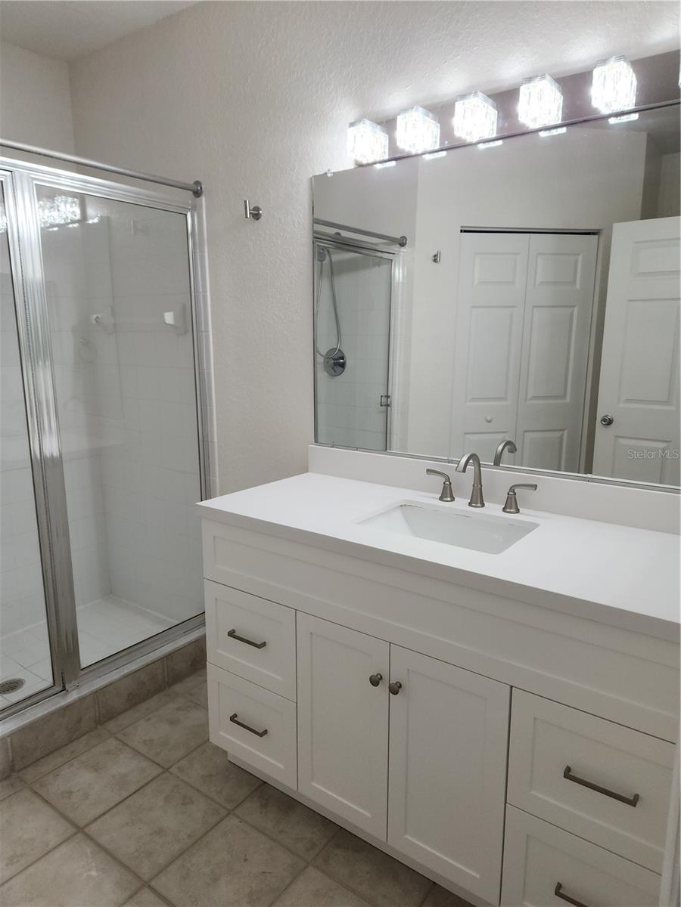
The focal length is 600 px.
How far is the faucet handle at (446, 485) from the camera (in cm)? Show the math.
Opposite edges: (434, 468), (451, 502)
True span ≈ 11.6 cm
Span in pixels = √((451 − 434)² + (502 − 468)²) = 38 px
Distance = focal length × true span / span in pixels = 600 × 11.6 / 38 = 183.2 cm
